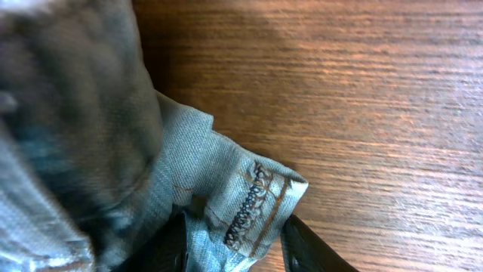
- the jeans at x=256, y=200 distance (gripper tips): 1.3 centimetres.
